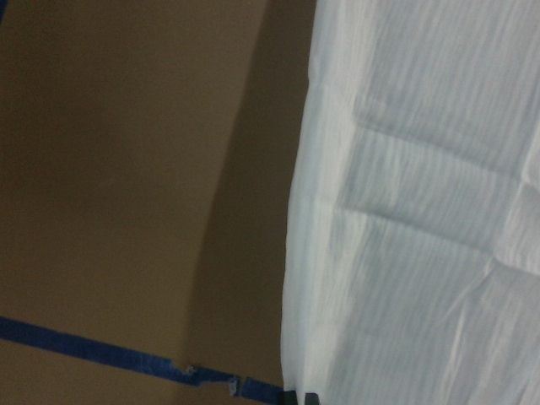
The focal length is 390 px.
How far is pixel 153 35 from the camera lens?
0.194 m

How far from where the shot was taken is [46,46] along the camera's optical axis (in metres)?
0.186

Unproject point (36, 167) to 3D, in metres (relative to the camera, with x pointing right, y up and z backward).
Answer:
(-0.112, 0.018, -0.187)

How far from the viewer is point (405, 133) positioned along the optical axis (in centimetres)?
21.6

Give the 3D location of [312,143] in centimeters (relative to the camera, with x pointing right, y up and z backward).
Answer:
(2.2, 3.2, -20.3)

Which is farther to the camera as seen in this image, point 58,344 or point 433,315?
point 433,315

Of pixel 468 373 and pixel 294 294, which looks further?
pixel 468 373

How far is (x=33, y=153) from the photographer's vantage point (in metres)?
0.187

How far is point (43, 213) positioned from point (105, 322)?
0.199 feet

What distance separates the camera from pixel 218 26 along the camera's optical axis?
0.200m

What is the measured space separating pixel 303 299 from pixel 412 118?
0.115 metres

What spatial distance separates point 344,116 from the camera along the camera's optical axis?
0.687ft

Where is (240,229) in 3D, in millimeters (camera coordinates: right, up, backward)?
(-16, -13, -207)

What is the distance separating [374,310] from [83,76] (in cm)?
19.3

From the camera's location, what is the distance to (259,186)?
209 millimetres

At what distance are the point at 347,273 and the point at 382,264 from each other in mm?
21

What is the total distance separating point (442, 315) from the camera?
8.85 inches

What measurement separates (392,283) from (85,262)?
0.162 m

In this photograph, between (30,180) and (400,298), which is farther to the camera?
(400,298)

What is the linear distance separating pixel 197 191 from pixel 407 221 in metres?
0.116

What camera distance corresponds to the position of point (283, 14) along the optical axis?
0.674 ft
